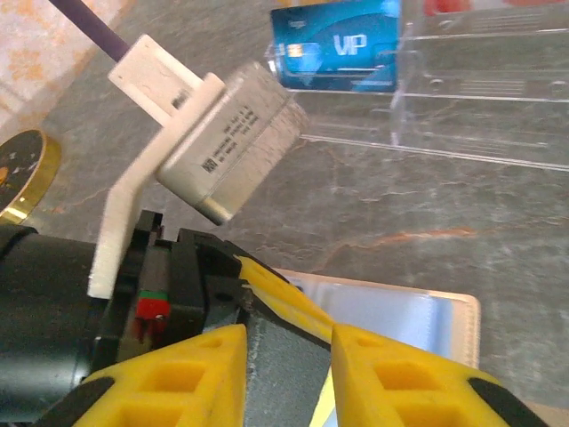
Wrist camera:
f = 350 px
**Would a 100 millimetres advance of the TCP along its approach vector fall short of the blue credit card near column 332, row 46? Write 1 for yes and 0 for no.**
1

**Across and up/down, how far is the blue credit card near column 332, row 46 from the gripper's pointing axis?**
29 millimetres right and 70 millimetres up.

